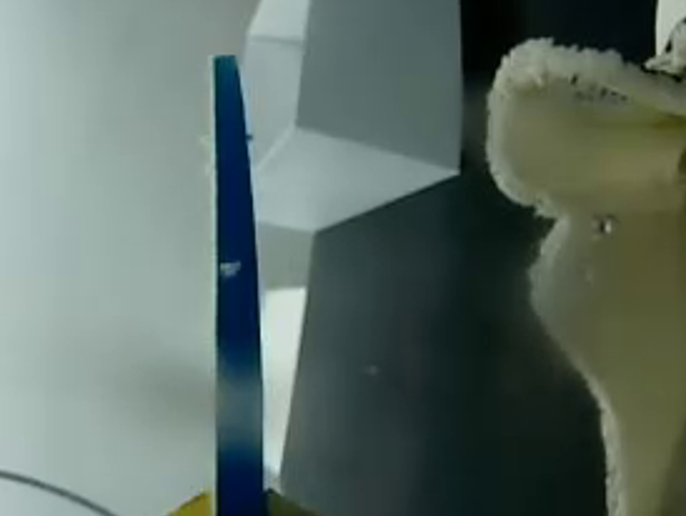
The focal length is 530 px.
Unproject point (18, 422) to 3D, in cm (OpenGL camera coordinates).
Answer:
(-96.8, -48.9, -132.5)

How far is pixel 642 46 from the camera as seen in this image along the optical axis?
0.246 metres

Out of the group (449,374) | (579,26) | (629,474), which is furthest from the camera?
(449,374)

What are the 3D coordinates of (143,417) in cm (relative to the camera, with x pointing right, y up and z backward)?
(-59.5, -48.0, -146.9)

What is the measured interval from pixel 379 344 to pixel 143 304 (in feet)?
3.865

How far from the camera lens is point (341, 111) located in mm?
390

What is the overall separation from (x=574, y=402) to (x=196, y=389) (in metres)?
1.433

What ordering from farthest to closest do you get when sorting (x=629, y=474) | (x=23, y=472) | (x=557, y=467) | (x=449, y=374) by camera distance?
(x=23, y=472) > (x=449, y=374) > (x=557, y=467) > (x=629, y=474)

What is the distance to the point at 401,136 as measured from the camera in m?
0.407

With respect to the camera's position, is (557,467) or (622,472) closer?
(622,472)

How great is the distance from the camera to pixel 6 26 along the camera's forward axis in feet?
4.600

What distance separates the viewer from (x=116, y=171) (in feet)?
4.937

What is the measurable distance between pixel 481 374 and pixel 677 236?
0.684 feet

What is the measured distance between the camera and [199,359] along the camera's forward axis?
1.549m

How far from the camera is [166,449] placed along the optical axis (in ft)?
4.865

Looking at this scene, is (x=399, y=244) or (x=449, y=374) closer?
(x=449, y=374)

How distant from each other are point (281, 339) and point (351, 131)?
3.401ft

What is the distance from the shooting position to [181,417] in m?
1.511

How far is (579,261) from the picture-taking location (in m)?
0.166

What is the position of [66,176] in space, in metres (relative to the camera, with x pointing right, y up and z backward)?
(-0.830, 0.266, -1.448)

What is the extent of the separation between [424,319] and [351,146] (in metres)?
0.153

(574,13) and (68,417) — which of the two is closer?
(574,13)

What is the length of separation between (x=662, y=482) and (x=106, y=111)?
1687 millimetres
